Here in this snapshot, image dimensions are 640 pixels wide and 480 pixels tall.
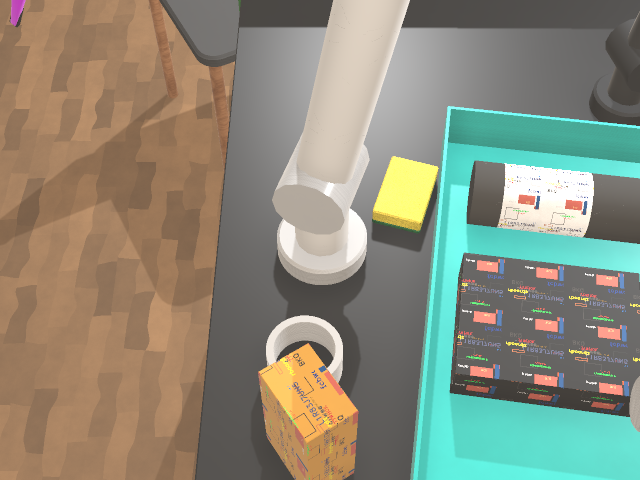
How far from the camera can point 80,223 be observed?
2.108 m

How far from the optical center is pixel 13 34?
2.487 metres

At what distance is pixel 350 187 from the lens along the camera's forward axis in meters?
1.072

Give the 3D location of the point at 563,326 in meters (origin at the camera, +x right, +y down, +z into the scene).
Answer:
(0.296, 0.105, 1.085)

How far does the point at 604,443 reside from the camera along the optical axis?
3.480ft

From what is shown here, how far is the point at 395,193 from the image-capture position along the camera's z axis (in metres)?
1.250

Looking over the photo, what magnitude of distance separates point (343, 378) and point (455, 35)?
2.149 feet

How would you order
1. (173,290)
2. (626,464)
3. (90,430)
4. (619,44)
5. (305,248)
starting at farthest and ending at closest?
(173,290) → (90,430) → (619,44) → (305,248) → (626,464)

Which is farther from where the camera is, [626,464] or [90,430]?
[90,430]

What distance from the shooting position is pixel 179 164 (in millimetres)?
2211

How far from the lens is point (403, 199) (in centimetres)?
124.3

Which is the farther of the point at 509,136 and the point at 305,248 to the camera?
the point at 509,136

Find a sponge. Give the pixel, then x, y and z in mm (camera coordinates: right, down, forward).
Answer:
(405, 194), at (120, -64, 1249)

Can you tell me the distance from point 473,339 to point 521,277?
11.1 centimetres

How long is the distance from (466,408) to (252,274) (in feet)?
1.097

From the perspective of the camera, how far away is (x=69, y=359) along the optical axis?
1900 millimetres

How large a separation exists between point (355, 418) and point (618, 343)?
1.192 ft

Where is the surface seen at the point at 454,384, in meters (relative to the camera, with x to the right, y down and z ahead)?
(0.162, 0.175, 1.077)
